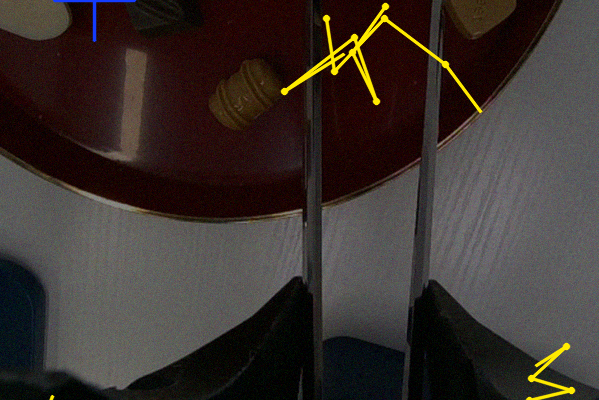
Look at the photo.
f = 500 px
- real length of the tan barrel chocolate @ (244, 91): 32 mm
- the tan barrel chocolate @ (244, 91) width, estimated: 20 mm
